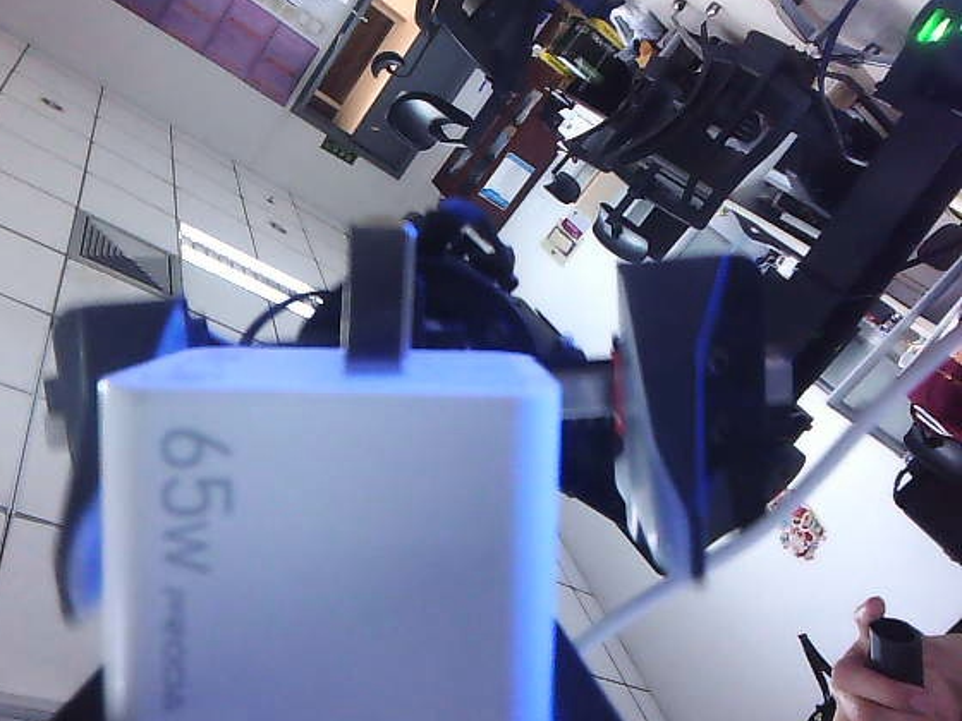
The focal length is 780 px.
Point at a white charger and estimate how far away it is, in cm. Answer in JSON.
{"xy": [328, 550], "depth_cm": 7.2}
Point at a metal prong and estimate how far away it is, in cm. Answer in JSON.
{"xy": [380, 299], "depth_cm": 8.3}
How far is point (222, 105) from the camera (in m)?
6.230
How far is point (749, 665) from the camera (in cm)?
370.8
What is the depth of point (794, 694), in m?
3.533
